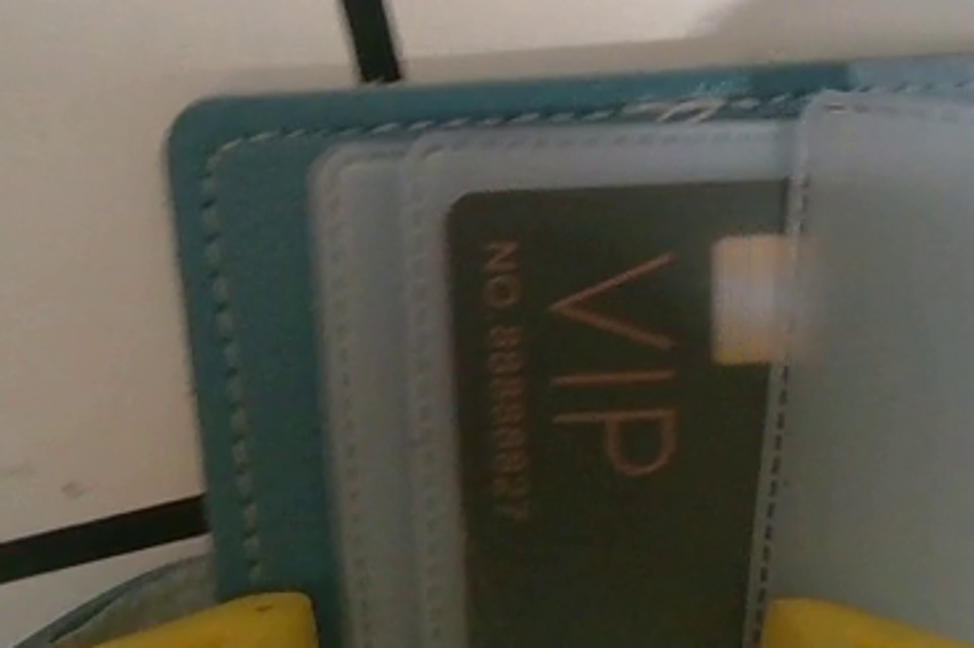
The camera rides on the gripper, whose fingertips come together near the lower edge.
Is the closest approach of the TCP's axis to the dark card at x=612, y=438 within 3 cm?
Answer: Yes.
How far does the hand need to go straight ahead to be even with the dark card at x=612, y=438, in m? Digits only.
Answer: 0.006
